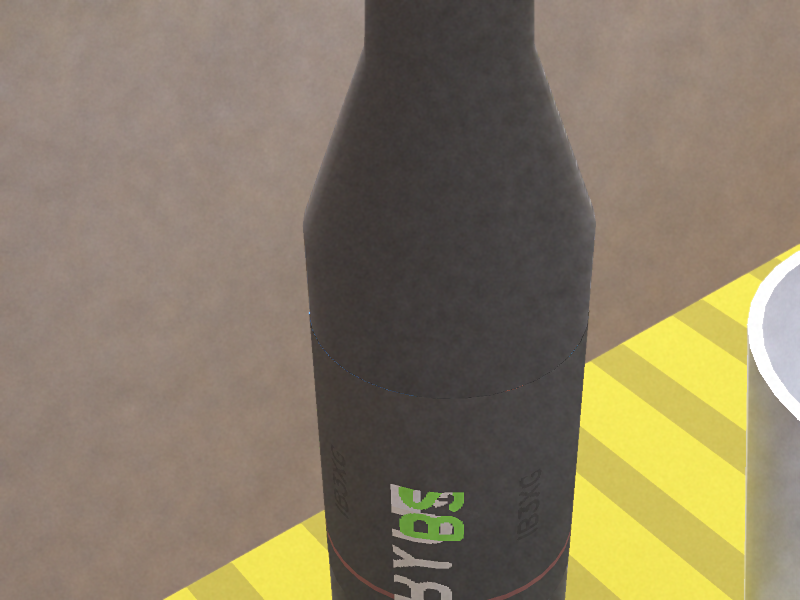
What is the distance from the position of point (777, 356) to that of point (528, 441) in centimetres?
7.3

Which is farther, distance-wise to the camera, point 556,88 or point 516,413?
point 556,88

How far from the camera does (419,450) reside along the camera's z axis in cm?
28.4

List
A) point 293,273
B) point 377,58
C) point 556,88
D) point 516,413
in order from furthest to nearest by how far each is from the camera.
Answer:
point 556,88, point 293,273, point 516,413, point 377,58

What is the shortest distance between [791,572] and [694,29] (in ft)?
1.902

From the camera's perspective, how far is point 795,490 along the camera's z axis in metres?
0.289

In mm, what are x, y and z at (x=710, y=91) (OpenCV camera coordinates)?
(197, -132, 875)

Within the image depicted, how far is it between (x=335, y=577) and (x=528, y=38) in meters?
0.148

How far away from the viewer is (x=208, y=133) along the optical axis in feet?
2.110

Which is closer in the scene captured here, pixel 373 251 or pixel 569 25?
pixel 373 251

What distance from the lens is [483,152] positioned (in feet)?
0.824

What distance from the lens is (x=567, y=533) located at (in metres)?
0.326

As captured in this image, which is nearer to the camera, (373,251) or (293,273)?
(373,251)

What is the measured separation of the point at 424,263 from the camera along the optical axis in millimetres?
258

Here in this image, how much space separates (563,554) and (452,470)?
5.5cm

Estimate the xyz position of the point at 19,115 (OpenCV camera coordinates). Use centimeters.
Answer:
(-15.9, -7.7, 57.7)

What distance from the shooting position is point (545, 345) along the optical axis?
0.274 m

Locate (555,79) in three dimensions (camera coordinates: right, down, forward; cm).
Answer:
(8.7, -12.4, 77.7)

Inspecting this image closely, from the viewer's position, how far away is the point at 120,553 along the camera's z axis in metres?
0.748

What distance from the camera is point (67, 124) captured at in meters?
0.593

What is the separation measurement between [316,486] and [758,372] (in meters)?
0.559

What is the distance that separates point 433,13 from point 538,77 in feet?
0.093

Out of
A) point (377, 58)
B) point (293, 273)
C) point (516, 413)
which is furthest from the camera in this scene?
point (293, 273)
